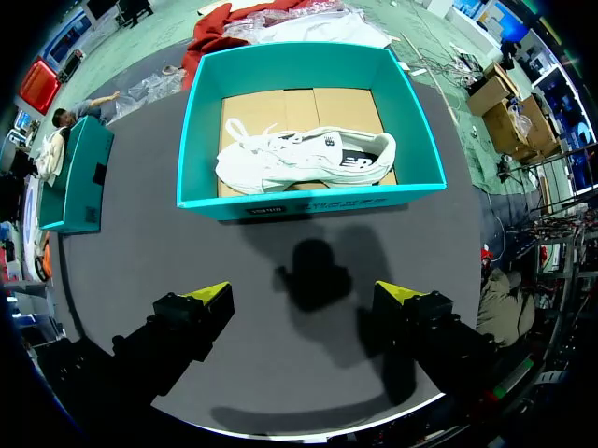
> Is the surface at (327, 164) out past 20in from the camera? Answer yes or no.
no
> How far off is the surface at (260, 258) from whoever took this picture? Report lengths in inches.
That's 13.5in.
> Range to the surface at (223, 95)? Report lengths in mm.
Maybe 368mm.
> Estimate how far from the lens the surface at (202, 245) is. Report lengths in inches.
13.5in, roughly.
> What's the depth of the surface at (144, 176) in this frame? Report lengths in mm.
I'd estimate 357mm.
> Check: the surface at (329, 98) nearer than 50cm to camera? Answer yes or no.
yes
